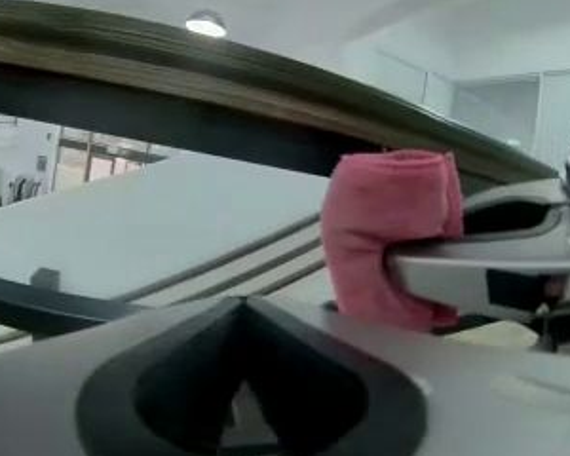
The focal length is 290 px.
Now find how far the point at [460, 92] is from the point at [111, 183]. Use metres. roughly 3.68 metres
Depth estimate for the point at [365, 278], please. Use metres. roughly 0.13 metres
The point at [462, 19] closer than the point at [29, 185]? yes
